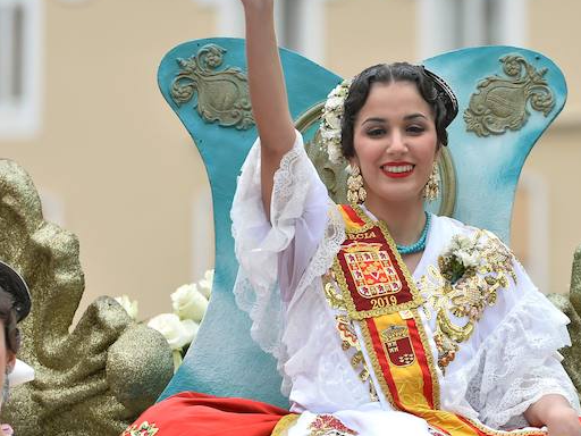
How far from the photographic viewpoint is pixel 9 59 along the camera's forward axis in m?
49.2

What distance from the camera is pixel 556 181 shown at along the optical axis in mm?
45588

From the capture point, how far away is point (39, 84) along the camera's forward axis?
48750mm

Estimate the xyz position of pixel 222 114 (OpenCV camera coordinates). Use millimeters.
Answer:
(-204, -314, 12376)

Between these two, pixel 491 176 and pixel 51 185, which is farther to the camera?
pixel 51 185

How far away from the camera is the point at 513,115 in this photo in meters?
12.7

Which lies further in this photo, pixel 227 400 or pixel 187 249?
pixel 187 249

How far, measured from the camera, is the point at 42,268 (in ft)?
40.9

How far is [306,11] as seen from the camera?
4736 centimetres

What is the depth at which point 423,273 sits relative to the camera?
11.0 metres

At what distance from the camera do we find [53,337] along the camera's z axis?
41.1 ft

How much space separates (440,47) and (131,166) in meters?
4.00

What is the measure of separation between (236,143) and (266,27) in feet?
6.79

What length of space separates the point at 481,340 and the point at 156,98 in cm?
3656

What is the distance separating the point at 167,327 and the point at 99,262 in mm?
34000

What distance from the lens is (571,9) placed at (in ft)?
151

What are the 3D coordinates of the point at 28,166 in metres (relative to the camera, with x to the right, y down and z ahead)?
(-3.06, -0.60, 47.85)

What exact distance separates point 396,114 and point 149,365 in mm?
1494

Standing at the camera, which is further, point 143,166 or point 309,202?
point 143,166

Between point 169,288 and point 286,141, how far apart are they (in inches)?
1416

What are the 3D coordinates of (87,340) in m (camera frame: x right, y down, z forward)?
(-0.61, 0.37, 12.41)
